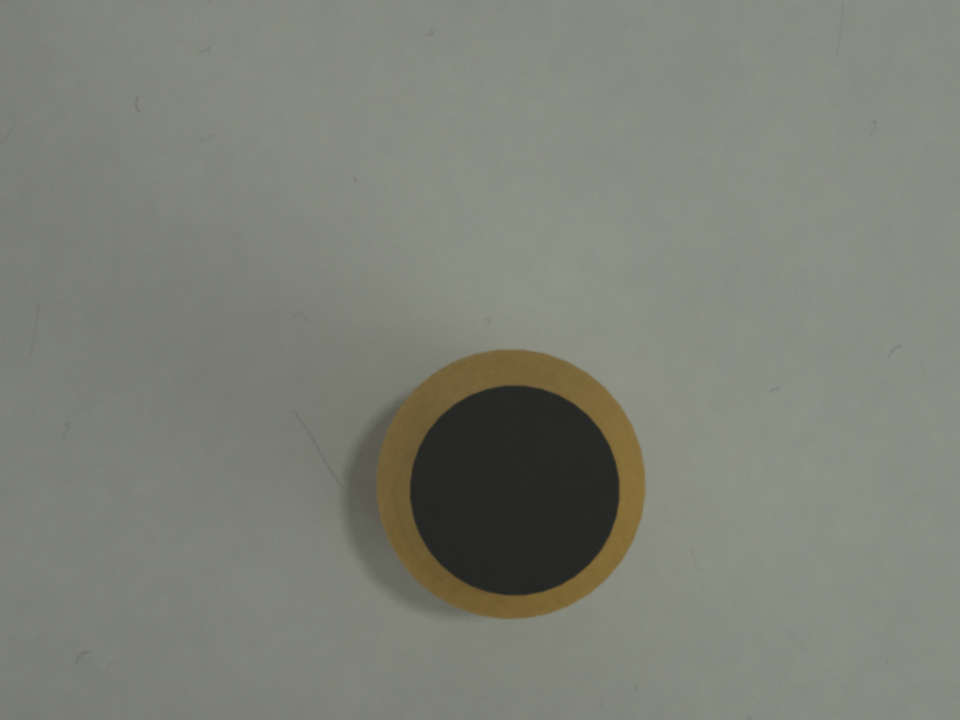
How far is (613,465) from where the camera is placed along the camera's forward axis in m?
0.236

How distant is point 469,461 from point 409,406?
35 mm

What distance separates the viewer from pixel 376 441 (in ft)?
1.161

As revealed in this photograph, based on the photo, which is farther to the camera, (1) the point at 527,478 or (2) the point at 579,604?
(2) the point at 579,604

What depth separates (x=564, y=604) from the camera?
10.60 inches

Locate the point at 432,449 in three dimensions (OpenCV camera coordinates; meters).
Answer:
(-0.007, 0.013, 0.237)

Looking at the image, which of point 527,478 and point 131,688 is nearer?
point 527,478

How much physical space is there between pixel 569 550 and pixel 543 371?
3.8cm

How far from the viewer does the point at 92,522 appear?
1.159ft

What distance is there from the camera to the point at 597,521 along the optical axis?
236 mm

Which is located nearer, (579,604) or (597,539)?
(597,539)

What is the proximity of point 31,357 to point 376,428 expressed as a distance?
0.248ft

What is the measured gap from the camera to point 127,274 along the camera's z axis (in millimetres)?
356

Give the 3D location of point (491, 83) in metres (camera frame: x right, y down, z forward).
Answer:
(0.002, -0.060, 0.357)

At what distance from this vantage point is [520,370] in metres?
0.263

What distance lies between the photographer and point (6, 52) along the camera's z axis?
35.8 centimetres

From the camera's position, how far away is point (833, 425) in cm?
35.4

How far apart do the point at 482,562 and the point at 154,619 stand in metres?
0.138

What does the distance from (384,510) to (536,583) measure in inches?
1.64

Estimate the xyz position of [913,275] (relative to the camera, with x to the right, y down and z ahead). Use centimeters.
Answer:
(9.3, -1.8, 35.5)

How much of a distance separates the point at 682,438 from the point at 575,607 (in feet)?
0.140
